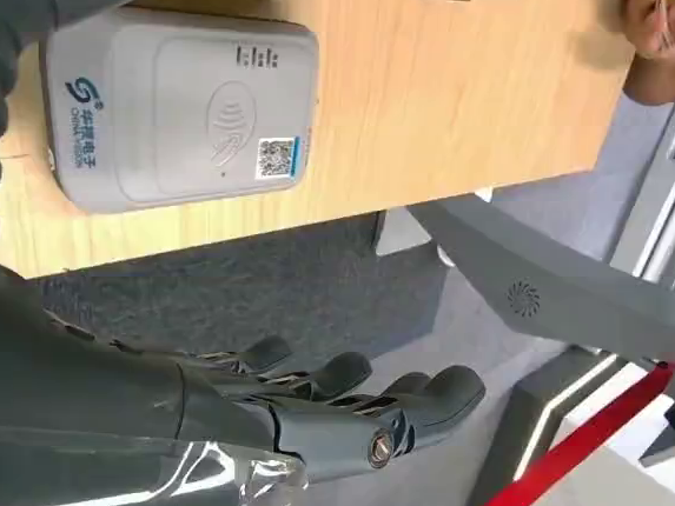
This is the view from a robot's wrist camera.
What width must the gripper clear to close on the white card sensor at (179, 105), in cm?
approximately 8.7 cm
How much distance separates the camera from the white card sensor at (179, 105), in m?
approximately 0.231 m
